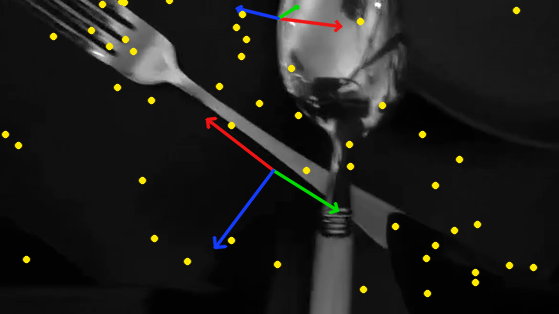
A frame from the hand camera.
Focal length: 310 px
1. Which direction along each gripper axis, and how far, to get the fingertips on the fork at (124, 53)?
8.4 cm to the left, then 5.9 cm up, then 3.6 cm forward.
